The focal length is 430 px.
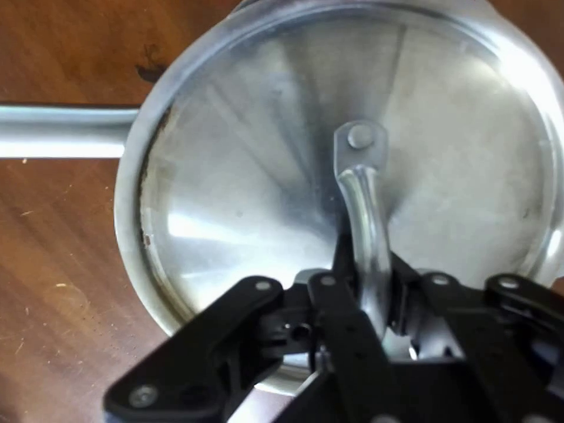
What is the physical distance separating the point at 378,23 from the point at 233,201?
0.08 metres

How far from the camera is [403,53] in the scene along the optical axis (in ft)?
0.49

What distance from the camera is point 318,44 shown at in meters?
0.15

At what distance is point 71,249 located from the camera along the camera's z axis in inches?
12.33

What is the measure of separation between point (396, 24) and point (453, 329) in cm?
10.2

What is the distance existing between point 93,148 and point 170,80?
5.8 cm

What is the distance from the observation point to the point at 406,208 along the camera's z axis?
169mm

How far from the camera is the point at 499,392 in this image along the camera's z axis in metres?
0.08

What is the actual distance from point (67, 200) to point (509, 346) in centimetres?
28.5

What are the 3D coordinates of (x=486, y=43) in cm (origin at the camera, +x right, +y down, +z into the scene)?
(6.9, -5.7, 14.7)

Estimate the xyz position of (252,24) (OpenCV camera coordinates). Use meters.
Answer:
(-0.010, -0.062, 0.144)

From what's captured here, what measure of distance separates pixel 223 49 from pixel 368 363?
0.11 m

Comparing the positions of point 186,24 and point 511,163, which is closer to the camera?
point 511,163

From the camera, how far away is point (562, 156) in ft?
0.53

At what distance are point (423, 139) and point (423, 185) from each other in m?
0.02

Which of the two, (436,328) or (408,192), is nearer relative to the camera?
(436,328)

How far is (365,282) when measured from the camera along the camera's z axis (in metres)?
0.14

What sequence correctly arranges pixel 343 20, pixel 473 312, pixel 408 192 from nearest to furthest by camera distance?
pixel 473 312
pixel 343 20
pixel 408 192

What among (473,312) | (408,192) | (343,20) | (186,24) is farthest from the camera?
(186,24)

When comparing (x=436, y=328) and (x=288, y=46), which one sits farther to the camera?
(x=288, y=46)

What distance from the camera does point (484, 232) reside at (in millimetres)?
175

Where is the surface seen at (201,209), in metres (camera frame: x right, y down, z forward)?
(-0.032, -0.001, 0.174)

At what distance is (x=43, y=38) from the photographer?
250mm
